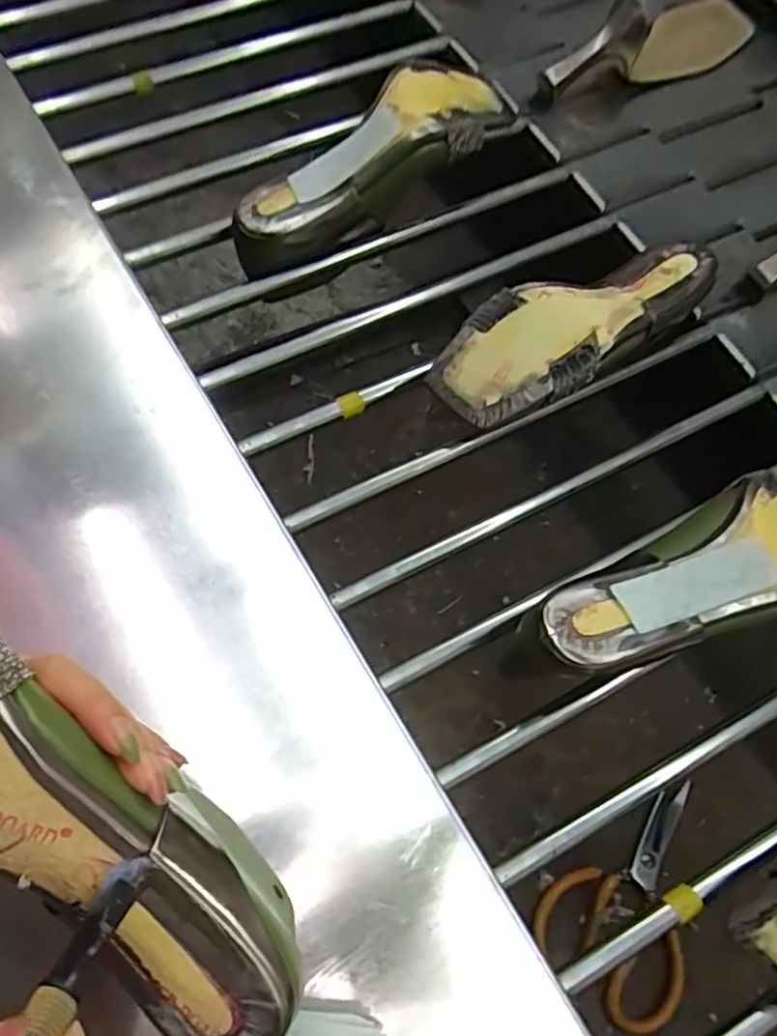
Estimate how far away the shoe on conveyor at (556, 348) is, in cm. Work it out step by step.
Edge pixels: (435, 393), (712, 253)
Actual size ≈ 22.2 cm
Size in pixels = √((712 − 435)² + (393 − 253)²) = 310 px
Focal length ≈ 660 px
Depth = focal length × actual size / size in pixels = 660 × 22.2 / 310 = 47.3 cm
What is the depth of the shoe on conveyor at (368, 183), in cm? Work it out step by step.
Edge pixels: (237, 256), (481, 78)
Actual size ≈ 23.1 cm
Size in pixels = √((481 − 237)² + (256 − 78)²) = 302 px
Depth = focal length × actual size / size in pixels = 660 × 23.1 / 302 = 50.5 cm
